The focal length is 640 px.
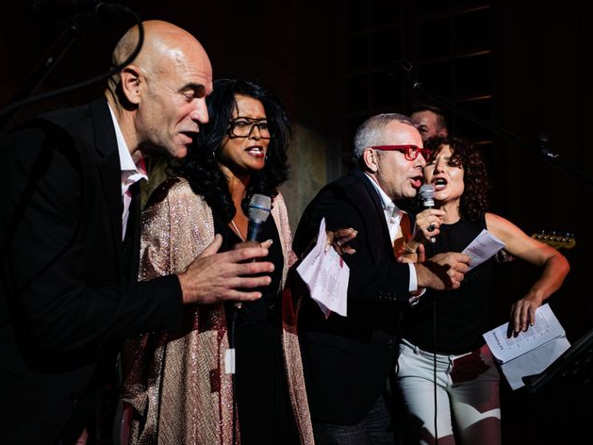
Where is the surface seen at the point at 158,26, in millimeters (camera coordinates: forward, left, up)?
(2180, 471, 670)

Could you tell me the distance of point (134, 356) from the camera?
7.83ft

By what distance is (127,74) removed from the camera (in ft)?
6.95

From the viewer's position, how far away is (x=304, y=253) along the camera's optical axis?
278 cm

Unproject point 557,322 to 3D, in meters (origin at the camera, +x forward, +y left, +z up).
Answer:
(3.28, -1.35, -0.52)

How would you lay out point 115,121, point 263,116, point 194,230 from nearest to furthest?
point 115,121
point 194,230
point 263,116

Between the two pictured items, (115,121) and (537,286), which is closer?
(115,121)

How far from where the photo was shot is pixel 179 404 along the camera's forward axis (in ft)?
7.70

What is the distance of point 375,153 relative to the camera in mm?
3398

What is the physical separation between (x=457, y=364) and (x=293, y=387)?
3.49ft

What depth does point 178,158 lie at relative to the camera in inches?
92.9

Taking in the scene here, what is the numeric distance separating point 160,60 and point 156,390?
119 centimetres

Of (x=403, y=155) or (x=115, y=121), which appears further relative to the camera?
(x=403, y=155)

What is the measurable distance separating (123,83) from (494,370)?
2376 mm

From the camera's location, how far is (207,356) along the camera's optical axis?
7.86ft

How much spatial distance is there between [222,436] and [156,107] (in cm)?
122

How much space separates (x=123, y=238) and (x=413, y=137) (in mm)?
1789

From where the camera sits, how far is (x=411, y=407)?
3.26m

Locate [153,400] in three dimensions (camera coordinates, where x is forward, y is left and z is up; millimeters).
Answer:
(2348, 529, -656)

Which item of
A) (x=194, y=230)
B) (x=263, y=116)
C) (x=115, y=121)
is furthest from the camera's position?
(x=263, y=116)

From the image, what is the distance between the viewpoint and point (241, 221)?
2.82 meters

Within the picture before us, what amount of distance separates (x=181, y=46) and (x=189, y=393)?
124cm

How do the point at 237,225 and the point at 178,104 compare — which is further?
the point at 237,225
